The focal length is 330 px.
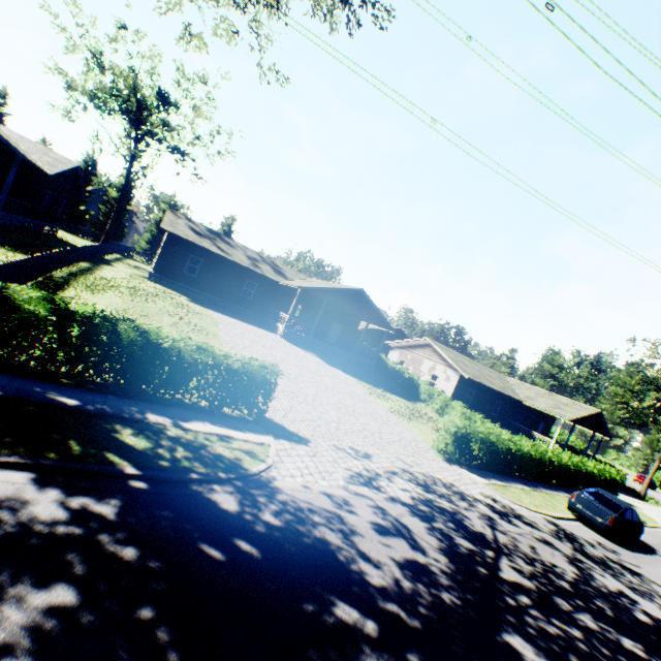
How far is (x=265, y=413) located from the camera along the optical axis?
35.3 feet

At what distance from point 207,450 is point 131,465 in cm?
179

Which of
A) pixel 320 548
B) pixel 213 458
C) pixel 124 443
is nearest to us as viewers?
pixel 320 548

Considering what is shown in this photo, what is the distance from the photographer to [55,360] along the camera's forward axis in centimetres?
784

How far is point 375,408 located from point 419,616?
14.0 meters

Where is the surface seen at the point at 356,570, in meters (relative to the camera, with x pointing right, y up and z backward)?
(0.47, -4.30, -5.92)

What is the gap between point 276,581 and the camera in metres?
4.97

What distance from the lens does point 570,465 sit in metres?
22.1

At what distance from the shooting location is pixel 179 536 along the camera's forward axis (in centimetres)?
506

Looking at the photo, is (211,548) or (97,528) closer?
(97,528)

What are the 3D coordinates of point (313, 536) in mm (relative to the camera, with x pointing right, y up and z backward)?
(-327, -3955, -6344)

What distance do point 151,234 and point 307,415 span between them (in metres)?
52.7

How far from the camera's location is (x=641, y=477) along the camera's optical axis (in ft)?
167

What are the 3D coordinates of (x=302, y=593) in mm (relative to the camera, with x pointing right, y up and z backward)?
(-426, -3939, -4953)

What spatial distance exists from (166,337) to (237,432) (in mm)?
3365

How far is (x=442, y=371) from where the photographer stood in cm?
3250

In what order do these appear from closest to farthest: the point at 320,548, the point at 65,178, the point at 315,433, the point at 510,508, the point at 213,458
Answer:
the point at 320,548 < the point at 213,458 < the point at 315,433 < the point at 510,508 < the point at 65,178

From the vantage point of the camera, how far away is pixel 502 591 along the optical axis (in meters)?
7.22

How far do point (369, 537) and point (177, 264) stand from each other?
83.8ft

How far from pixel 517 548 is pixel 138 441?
10675 millimetres

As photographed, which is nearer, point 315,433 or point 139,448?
point 139,448

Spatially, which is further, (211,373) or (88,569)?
(211,373)

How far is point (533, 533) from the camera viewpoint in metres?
11.4
